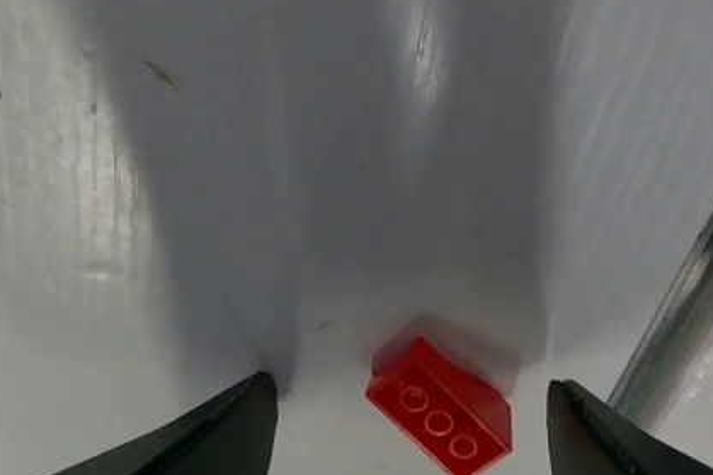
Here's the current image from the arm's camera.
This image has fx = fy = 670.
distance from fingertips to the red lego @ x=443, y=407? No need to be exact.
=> 1 centimetre.
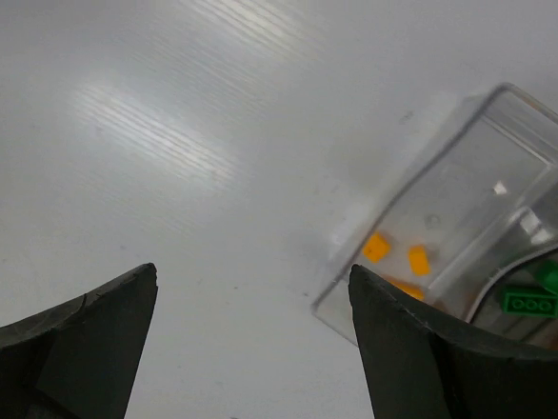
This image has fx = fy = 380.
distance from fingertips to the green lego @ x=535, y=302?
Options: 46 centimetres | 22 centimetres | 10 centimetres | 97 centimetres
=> 22 centimetres
